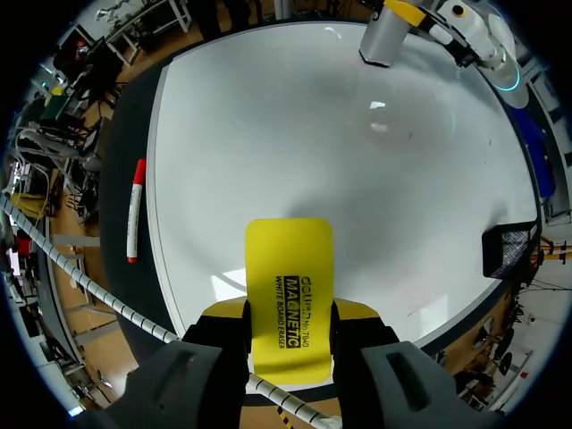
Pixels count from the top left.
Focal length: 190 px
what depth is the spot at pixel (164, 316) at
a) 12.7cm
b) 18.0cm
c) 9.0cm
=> b)
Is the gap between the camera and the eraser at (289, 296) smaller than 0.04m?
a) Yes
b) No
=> b)
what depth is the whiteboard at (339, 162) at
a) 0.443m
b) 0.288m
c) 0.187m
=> c)
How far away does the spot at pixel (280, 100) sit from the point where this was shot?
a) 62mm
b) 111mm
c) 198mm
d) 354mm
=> c)
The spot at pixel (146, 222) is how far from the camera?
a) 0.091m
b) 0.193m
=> b)
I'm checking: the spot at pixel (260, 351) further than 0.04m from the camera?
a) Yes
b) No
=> a)
